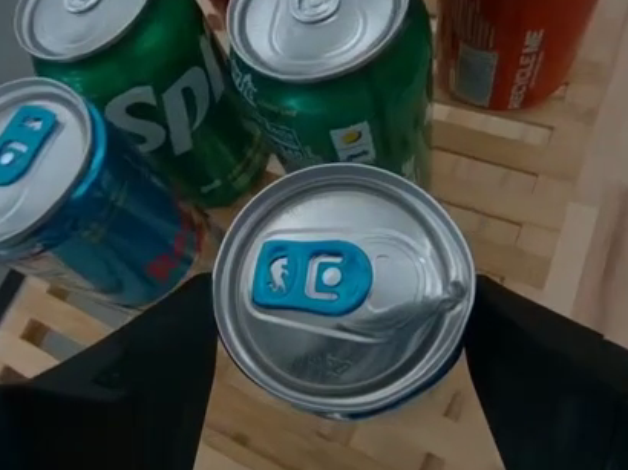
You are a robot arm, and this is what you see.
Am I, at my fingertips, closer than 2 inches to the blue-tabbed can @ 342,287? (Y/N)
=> Y
